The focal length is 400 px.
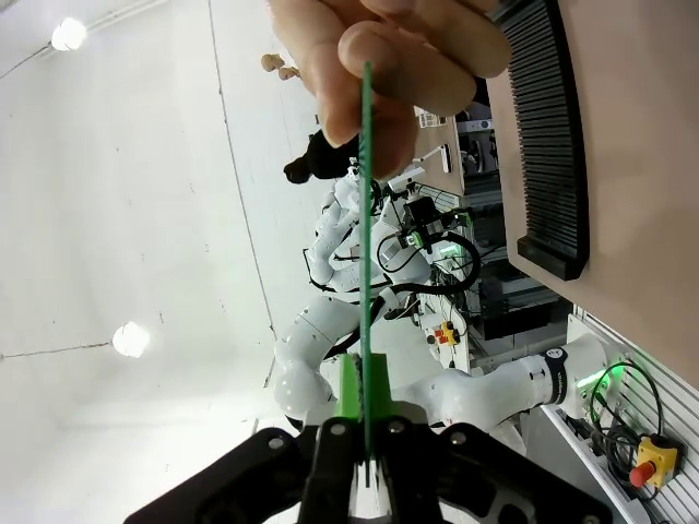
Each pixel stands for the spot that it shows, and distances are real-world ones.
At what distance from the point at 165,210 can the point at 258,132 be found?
155.4 cm

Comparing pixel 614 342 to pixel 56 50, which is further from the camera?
pixel 56 50

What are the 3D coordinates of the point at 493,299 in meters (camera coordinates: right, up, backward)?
(0.738, -0.150, -1.956)

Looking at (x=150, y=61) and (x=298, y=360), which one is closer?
(x=298, y=360)

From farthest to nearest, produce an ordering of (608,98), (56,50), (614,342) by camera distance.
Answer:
(56,50) → (614,342) → (608,98)

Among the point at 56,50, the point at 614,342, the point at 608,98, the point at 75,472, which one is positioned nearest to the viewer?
the point at 608,98

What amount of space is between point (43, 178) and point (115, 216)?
138.6 cm

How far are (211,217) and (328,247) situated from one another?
3272mm

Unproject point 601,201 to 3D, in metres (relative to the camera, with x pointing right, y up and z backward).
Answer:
(0.365, 0.101, -0.488)

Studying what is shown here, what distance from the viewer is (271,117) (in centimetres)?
434.9

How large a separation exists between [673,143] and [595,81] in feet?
0.530

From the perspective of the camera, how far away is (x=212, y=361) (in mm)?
5289

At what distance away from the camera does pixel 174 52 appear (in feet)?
13.020

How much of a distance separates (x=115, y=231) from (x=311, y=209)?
8.904ft

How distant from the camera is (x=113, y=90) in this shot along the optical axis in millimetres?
4030

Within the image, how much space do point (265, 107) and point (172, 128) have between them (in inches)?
47.57

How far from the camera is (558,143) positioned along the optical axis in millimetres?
535

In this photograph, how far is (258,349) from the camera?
537.2 centimetres

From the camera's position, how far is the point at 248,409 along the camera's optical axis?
4.166m

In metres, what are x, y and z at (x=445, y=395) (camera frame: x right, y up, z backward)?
(0.189, -0.251, -0.750)

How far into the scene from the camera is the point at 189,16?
384.3 cm

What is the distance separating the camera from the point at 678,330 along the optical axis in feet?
1.155

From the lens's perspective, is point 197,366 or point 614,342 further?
point 197,366
